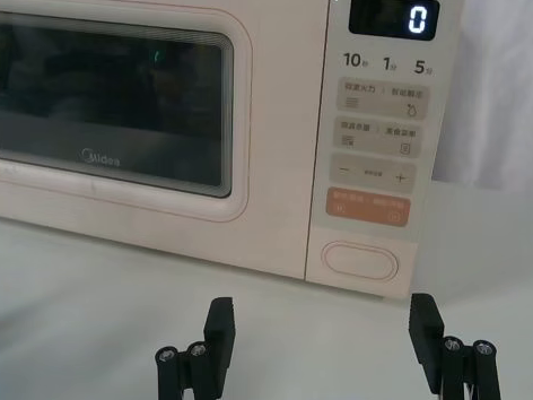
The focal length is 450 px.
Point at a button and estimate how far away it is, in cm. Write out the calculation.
Location: (348, 259)
Edge pixels: (322, 253), (397, 268)
Span in the image = √((397 - 322)² + (268 - 253)²) = 76 px
True span ≈ 5.7 cm
Depth = focal length × true span / span in the image = 450 × 5.7 / 76 = 33.8 cm
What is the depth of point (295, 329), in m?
0.32
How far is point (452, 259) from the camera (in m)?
0.42
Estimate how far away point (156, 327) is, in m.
0.32
